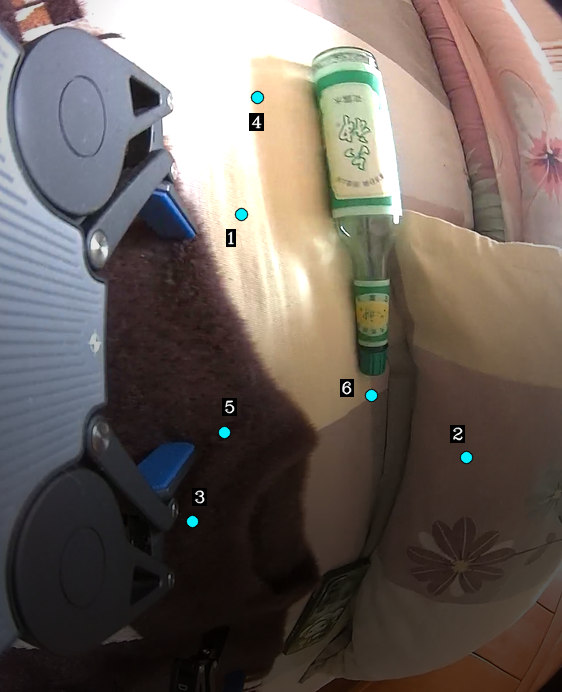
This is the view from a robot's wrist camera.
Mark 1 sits 15.2 centimetres from the camera.
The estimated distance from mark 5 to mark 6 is 13.6 centimetres.
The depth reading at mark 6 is 24.2 centimetres.
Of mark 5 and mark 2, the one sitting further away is mark 2.
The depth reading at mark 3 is 14.4 centimetres.
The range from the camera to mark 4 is 14.4 centimetres.
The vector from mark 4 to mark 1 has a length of 7.7 centimetres.
